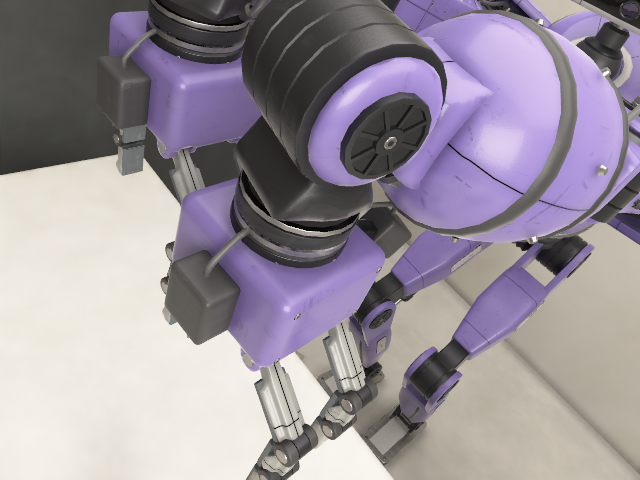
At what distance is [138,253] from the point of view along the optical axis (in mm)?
727

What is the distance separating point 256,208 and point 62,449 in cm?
41.8

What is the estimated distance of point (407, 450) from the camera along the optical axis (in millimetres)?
1534

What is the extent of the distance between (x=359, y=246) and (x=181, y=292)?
0.312 ft

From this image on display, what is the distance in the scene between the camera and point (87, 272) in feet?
2.233

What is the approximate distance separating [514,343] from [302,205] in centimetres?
189.3

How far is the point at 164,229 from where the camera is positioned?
2.534 feet

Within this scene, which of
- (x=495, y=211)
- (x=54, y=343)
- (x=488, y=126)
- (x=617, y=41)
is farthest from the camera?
(x=617, y=41)

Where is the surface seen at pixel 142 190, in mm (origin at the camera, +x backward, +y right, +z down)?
(-814, -267, -75)

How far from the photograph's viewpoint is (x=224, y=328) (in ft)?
0.922

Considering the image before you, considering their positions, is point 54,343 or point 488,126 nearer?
point 488,126

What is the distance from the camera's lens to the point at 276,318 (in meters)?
0.253

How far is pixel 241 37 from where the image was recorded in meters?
0.345

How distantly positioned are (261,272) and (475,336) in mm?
981

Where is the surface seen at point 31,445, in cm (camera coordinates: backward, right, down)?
(-52.2, -27.8, 19.8)

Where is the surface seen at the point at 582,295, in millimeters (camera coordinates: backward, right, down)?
(-1708, 830, 175)

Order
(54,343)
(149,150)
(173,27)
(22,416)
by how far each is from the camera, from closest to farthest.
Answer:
1. (173,27)
2. (22,416)
3. (54,343)
4. (149,150)

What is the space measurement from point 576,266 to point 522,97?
1069 millimetres

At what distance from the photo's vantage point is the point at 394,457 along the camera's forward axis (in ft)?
4.942

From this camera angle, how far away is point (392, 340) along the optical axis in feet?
5.928

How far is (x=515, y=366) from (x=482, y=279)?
32.3cm

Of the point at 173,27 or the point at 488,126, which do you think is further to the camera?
the point at 173,27
